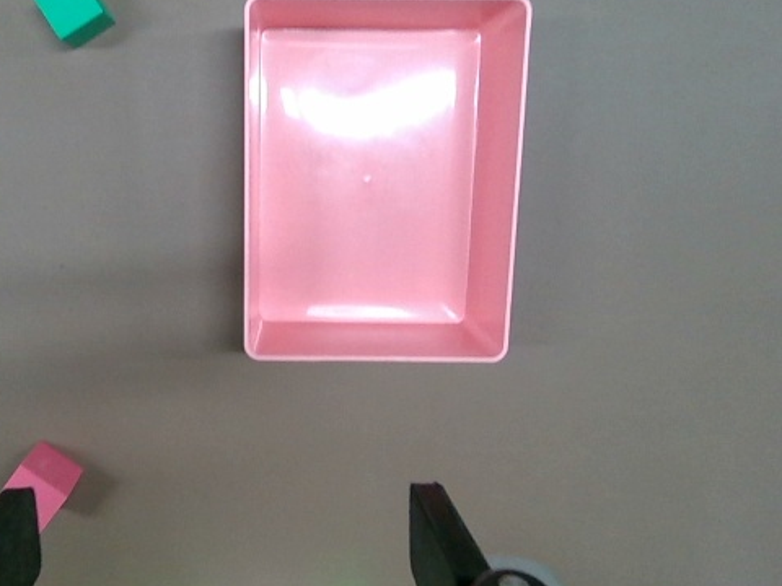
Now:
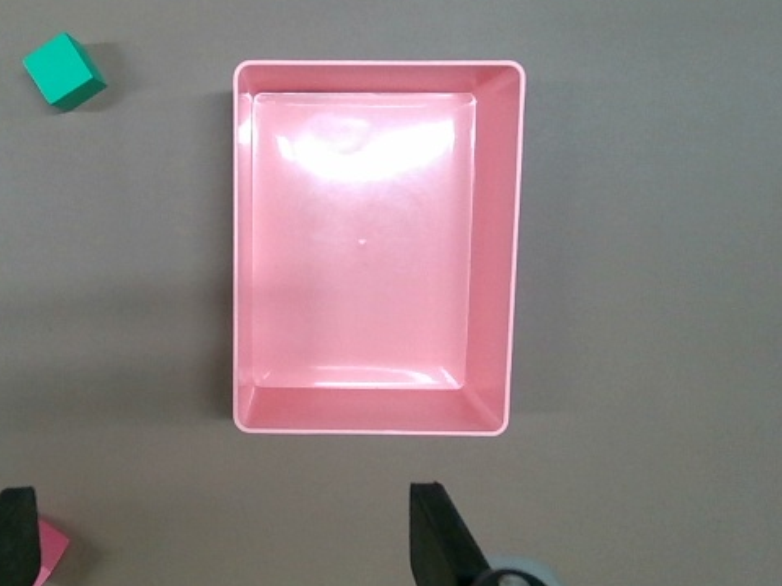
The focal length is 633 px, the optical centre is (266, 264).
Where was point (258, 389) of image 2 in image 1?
[266, 322]
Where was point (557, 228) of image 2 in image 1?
[558, 165]
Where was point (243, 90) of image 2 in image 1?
[253, 24]
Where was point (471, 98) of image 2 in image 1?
[477, 35]
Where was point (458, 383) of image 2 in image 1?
[459, 316]
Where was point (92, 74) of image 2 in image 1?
[101, 8]
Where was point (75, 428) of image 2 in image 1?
[88, 362]
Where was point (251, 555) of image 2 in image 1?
[259, 482]
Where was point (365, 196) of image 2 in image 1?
[371, 133]
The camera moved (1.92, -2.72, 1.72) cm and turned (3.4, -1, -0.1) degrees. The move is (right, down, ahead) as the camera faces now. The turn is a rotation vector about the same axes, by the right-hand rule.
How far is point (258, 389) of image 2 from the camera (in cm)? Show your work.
Match in image 1: (266, 322)
Lens distortion: small
Without the rotation = (266, 322) rotated by (-3.4, 1, 0.1) degrees = (277, 360)
Disparity in y = 360 − 389 = -29 px
Pixels from centre = 360 − 264 = 96 px
Depth = (focal length × move down − pixels from centre × move ahead) ÷ disparity = (633 × (-2.72) − 96 × 1.72) ÷ (-29) = (-1721.76 − 165.12) ÷ (-29) = -1886.88 ÷ (-29) = 65.1 cm
